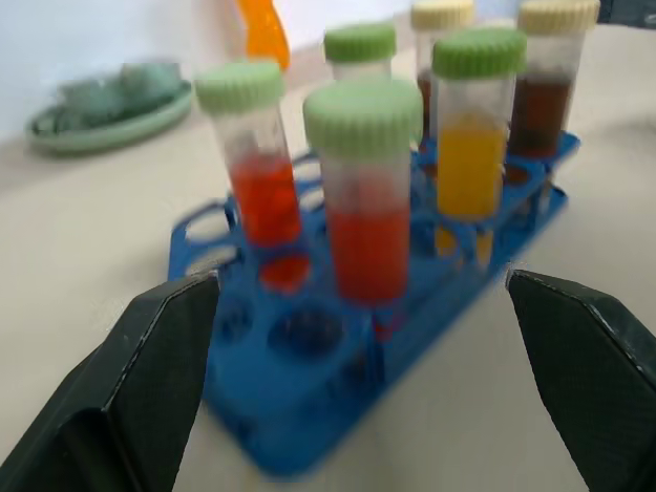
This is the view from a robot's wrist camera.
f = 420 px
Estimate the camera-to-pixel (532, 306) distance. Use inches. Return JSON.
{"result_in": 3.6}
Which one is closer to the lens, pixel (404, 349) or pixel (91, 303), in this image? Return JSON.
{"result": "pixel (404, 349)"}
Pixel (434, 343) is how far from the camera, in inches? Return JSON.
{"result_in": 7.5}
